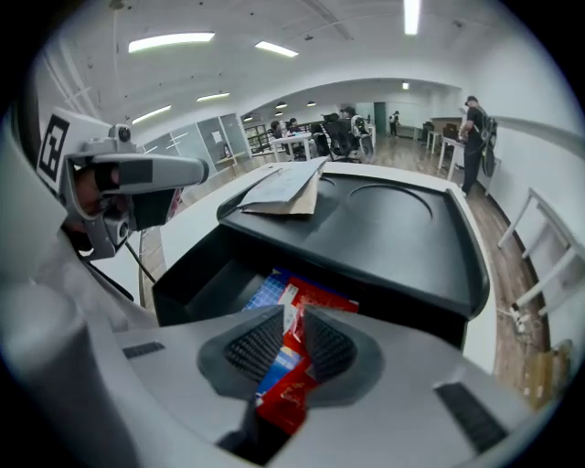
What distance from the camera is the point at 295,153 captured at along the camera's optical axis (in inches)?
118.66

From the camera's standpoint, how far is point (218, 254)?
0.541 ft

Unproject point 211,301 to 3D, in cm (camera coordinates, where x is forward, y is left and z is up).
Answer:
(14.3, 9.8, -7.6)

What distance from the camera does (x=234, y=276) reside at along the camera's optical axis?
0.163m

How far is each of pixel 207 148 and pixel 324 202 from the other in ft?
18.845

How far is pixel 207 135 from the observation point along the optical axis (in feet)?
12.237

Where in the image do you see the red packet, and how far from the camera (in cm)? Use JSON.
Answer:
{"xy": [320, 297], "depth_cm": 11.1}

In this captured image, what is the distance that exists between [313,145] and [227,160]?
1.662m

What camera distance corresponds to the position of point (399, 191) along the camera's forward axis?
0.427 feet

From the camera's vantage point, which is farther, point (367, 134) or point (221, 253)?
point (367, 134)

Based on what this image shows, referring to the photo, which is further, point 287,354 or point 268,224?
point 268,224

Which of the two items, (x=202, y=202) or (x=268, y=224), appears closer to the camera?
(x=268, y=224)

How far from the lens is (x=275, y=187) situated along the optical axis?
0.135 meters

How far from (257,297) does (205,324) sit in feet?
0.236

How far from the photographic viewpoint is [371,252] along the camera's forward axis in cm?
8.3

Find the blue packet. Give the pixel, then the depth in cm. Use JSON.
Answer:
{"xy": [271, 288], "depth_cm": 13.4}

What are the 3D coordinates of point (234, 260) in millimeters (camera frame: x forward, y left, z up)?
(181, 81, -33)

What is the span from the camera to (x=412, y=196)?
0.390ft

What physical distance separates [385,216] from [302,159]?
3.533 metres
